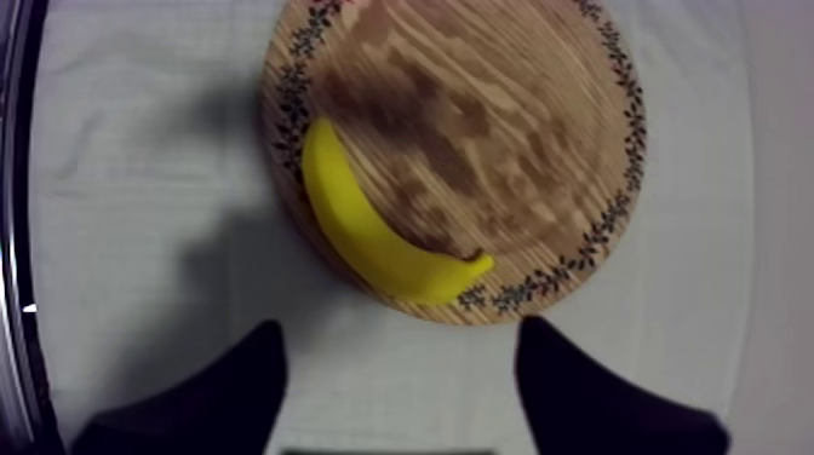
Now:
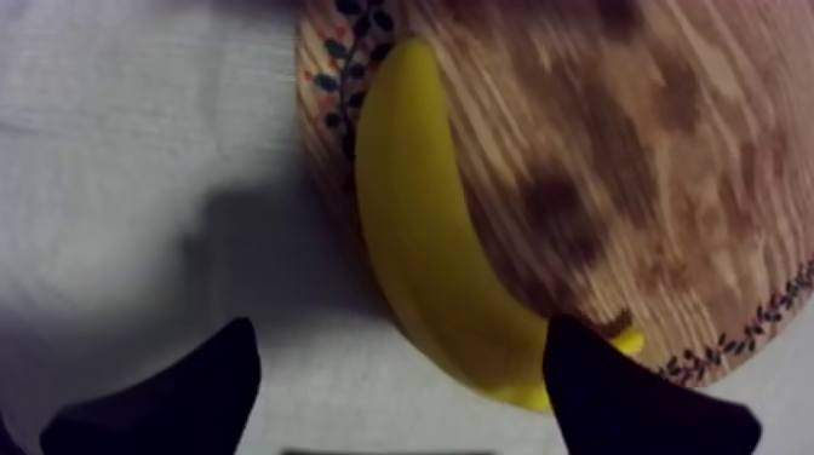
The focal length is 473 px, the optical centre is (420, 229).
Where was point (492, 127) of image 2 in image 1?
[368, 157]
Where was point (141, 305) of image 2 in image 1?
[186, 296]
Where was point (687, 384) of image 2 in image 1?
[548, 295]
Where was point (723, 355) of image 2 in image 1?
[569, 271]
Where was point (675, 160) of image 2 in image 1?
[481, 153]
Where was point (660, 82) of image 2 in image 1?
[459, 112]
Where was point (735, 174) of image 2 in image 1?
[529, 153]
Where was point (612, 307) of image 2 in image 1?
[469, 247]
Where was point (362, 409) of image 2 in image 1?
[332, 345]
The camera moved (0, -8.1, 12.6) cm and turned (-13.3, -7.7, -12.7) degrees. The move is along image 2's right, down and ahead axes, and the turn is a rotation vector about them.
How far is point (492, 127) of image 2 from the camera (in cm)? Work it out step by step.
In image 1: (368, 157)
Lens distortion: small
With the camera's turn undone = (368, 157) rotated by (13.3, 7.7, 12.7) degrees = (461, 36)
Shift in y = 36 - 127 = -91 px
Pixels from centre = 36 - 229 = -193 px
Depth = (focal length * move down - pixels from centre * move ahead) / shift = (473 * (-8.1) - (-193) * 12.6) / (-91) = (-3831.3 - (-2431.8)) / (-91) = -1399.5 / (-91) = 15.4 cm
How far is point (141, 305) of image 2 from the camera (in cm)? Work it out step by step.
In image 1: (186, 296)
Lens distortion: too large to triangulate
Estimated depth ~ 15.9 cm
